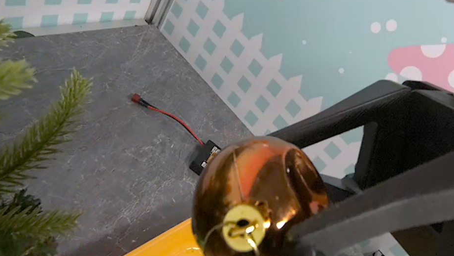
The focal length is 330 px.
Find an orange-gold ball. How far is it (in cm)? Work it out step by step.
Pixel: (261, 189)
Opposite edges: (201, 176), (289, 229)
Apparent size = sqrt((289 - 201)**2 + (229 - 176)**2) = 103 px
Real size ~ 3.4 cm
Distance = focal length * real size / apparent size = 330 * 3.4 / 103 = 10.9 cm
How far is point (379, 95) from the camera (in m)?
0.155
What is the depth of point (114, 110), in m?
0.557
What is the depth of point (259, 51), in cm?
73.2
